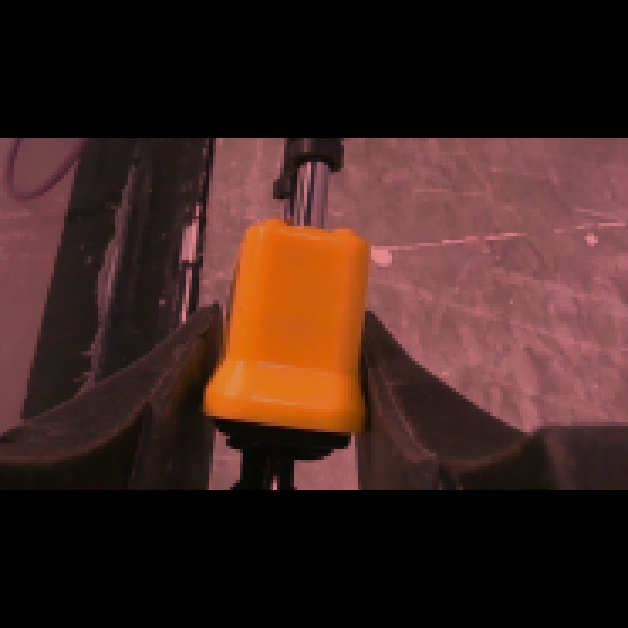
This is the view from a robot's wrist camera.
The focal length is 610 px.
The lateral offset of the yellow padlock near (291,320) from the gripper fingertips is 0.3 centimetres right.
